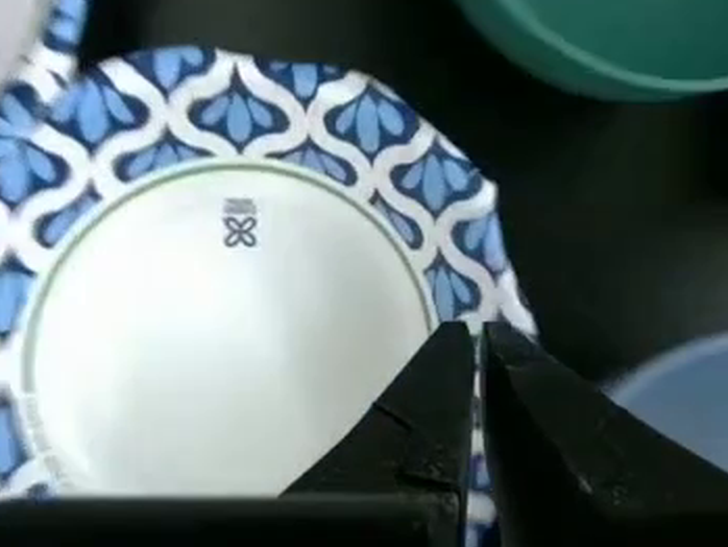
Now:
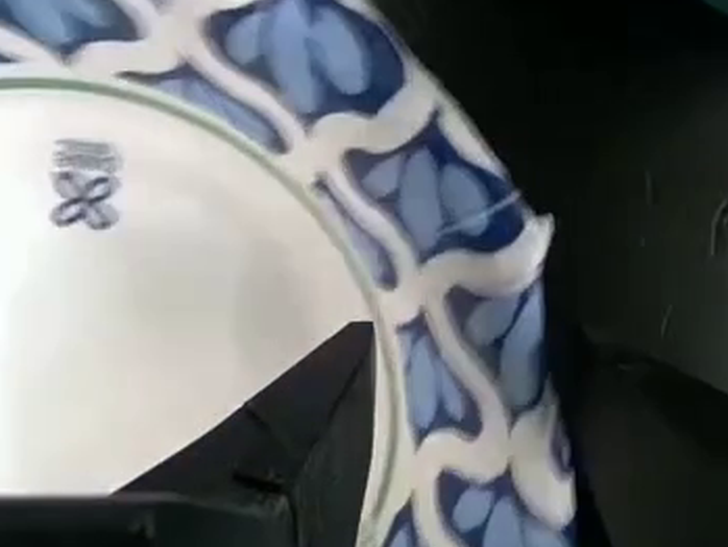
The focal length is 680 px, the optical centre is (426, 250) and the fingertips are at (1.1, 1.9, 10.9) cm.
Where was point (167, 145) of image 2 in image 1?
[285, 194]
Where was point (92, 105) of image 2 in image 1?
[242, 178]
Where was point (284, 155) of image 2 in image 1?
[354, 185]
